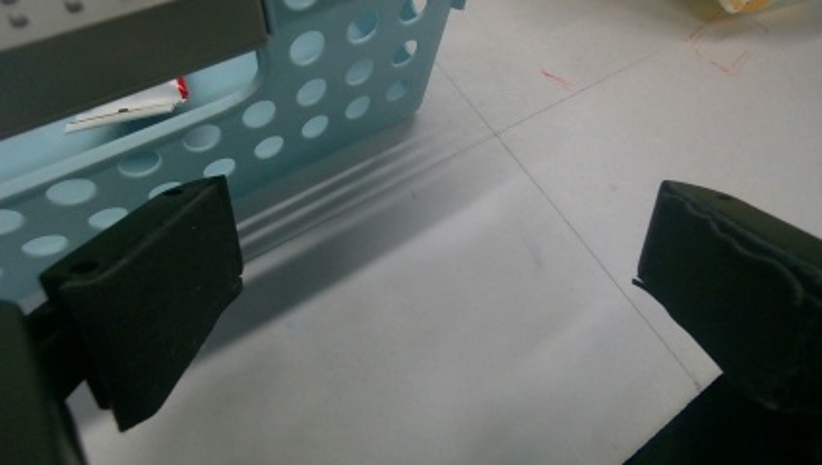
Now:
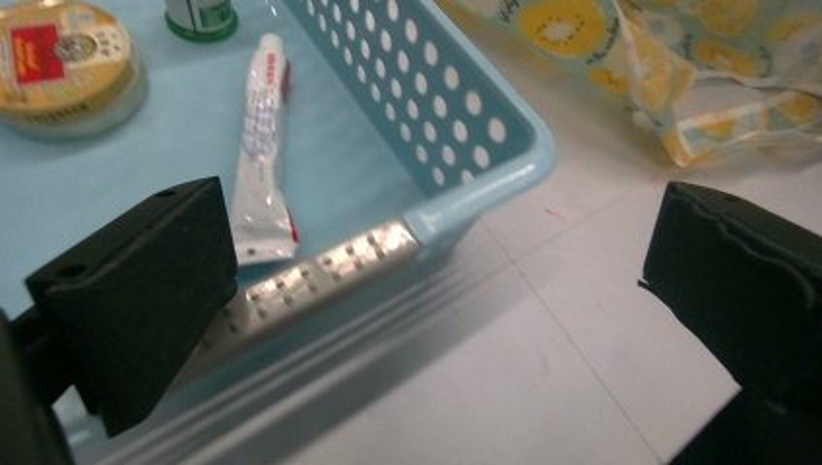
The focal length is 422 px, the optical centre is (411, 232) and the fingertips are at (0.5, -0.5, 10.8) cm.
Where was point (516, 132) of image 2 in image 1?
out of view
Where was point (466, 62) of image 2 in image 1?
out of view
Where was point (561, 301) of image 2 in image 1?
[561, 182]
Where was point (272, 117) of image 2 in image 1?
out of view
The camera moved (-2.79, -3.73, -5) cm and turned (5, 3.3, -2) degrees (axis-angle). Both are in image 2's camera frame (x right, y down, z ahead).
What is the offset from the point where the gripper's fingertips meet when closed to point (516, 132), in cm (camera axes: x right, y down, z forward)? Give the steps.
Match in image 1: out of view, so can't triangulate
Depth ≈ 15.0 cm
Right of the camera = (x − centre x) × depth / focal length = (516 − 411) × 15.0 / 422 = 3.7 cm
Down from the camera = (y − centre y) × depth / focal length = (132 − 232) × 15.0 / 422 = -3.6 cm
Offset = (right, down, depth) − fingertips = (3.7, -3.6, 15.0) − (0.5, -0.5, 10.8) = (3.2, -3.1, 4.2) cm
Between the fingers? no
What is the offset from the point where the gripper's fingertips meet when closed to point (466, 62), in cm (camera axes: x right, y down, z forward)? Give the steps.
Match in image 1: out of view, so can't triangulate
Depth ≈ 15.7 cm
Right of the camera = (x − centre x) × depth / focal length = (466 − 411) × 15.7 / 422 = 2.0 cm
Down from the camera = (y − centre y) × depth / focal length = (62 − 232) × 15.7 / 422 = -6.3 cm
Offset = (right, down, depth) − fingertips = (2.0, -6.3, 15.7) − (0.5, -0.5, 10.8) = (1.5, -5.8, 4.9) cm
Between the fingers? no
